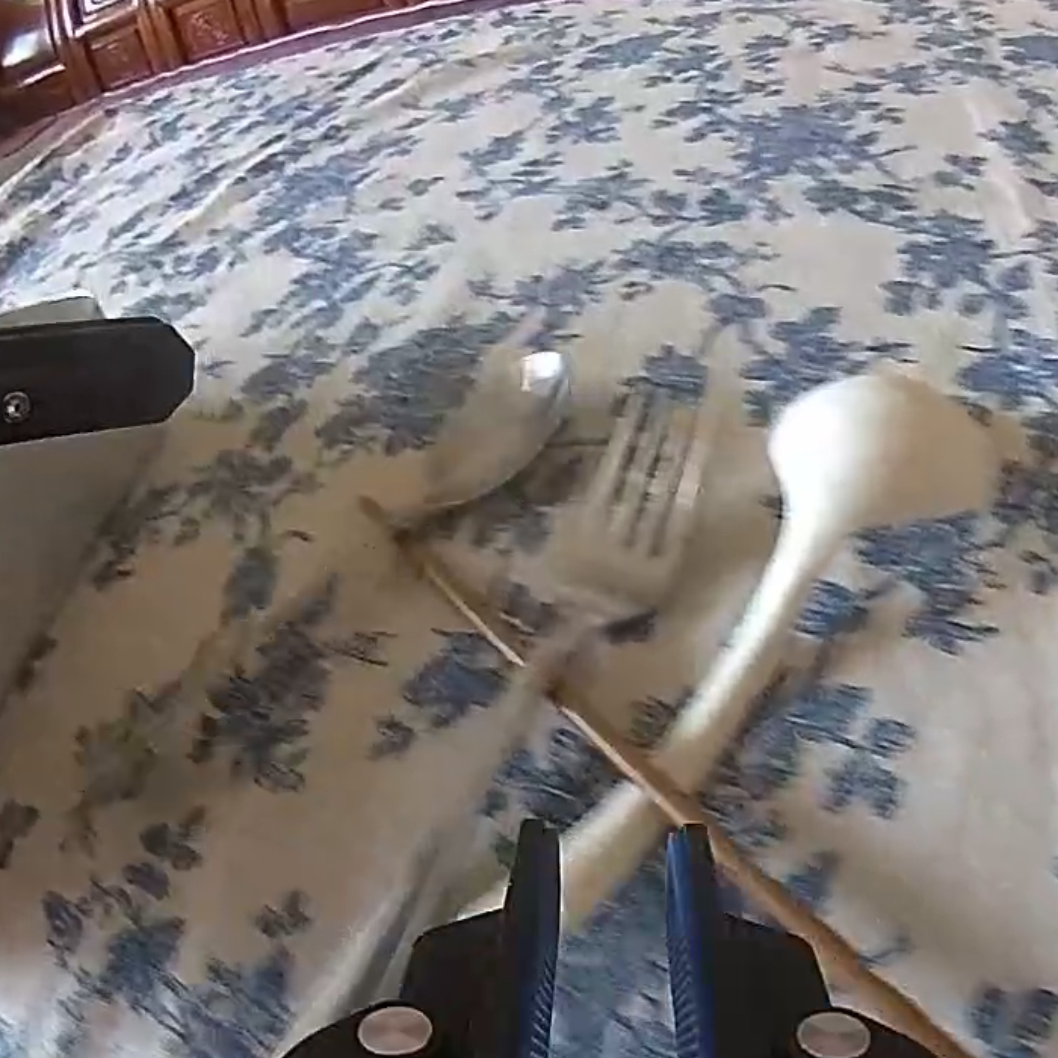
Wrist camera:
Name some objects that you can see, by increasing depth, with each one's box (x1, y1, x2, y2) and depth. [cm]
- white ladle: [561, 370, 999, 923]; 19.1 cm
- silver fork: [323, 393, 710, 1017]; 21.7 cm
- silver spoon: [391, 349, 573, 531]; 25.3 cm

